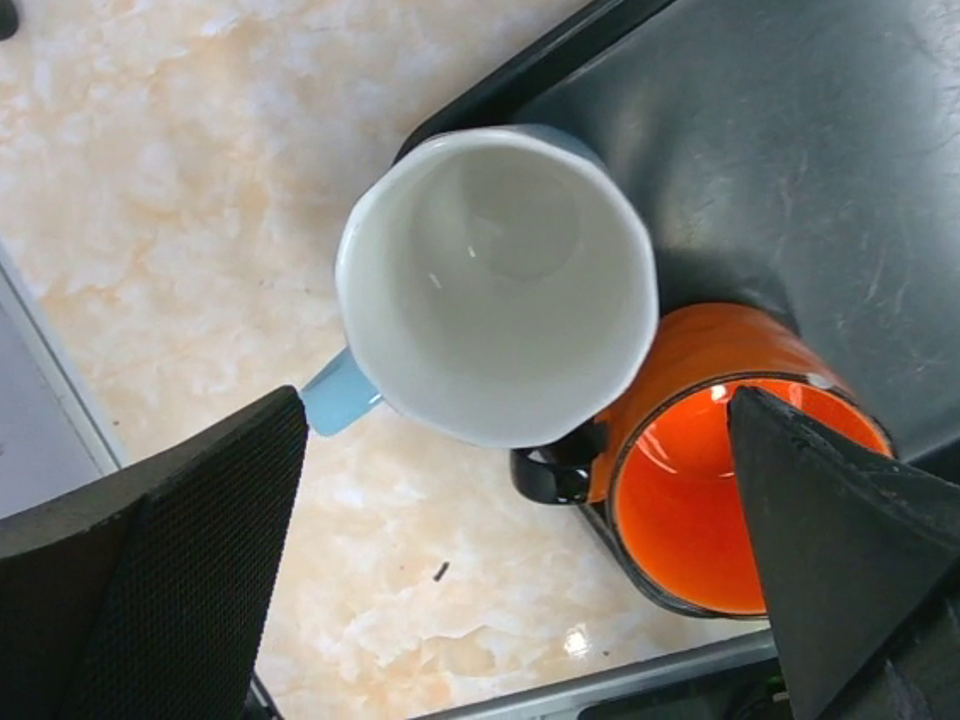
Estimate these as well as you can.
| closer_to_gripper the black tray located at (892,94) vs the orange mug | The orange mug. |
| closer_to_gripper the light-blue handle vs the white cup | The light-blue handle. |
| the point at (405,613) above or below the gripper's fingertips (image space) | Below. |
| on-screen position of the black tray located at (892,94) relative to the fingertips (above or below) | Above. |
